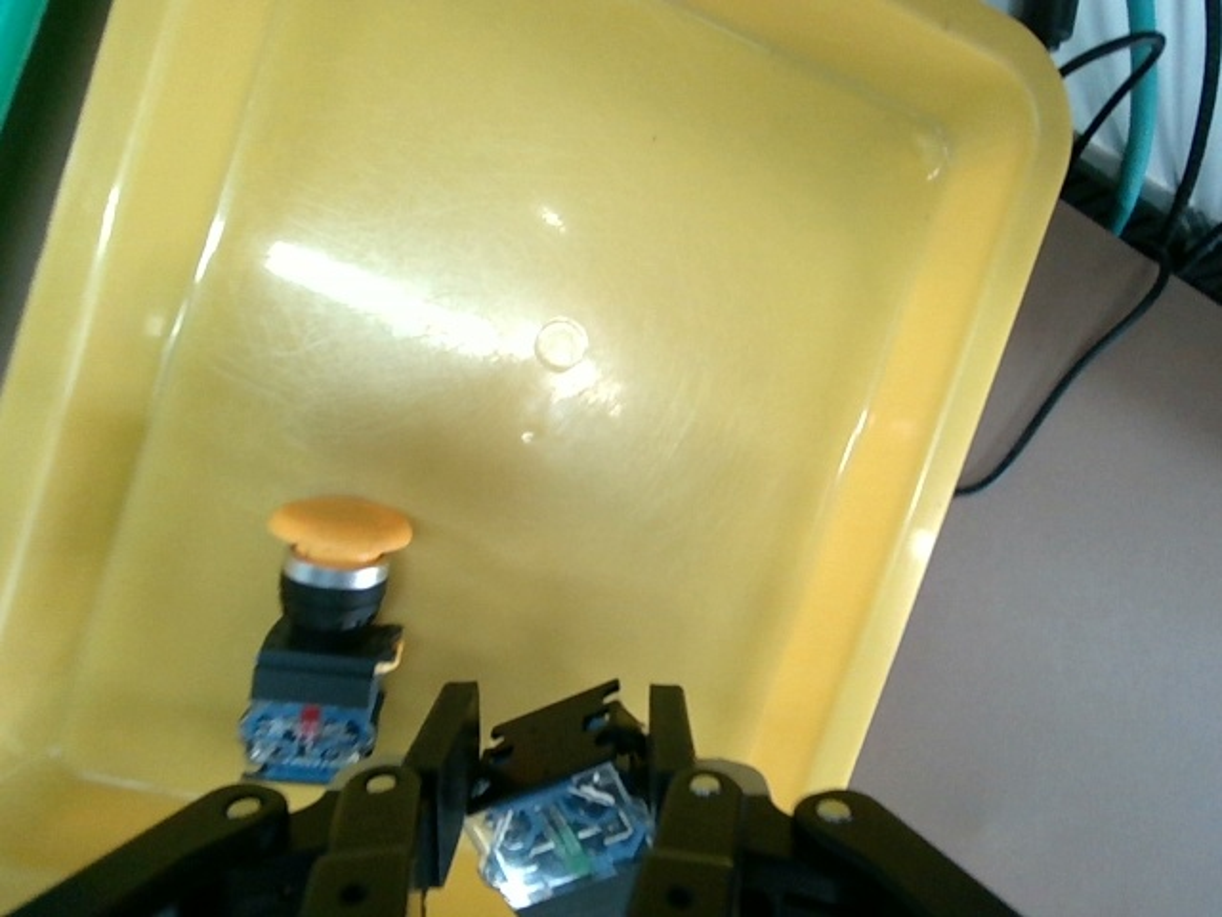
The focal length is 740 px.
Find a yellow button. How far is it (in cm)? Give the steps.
Location: (346, 533)
Endpoints: (272, 533), (411, 533)
Size in pixels = 411 − 272 = 139 px
Real size ≈ 3.8 cm
Depth = focal length × real size / size in pixels = 740 × 3.8 / 139 = 20.2 cm
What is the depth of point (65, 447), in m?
0.20
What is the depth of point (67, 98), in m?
0.20
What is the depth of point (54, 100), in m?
0.20
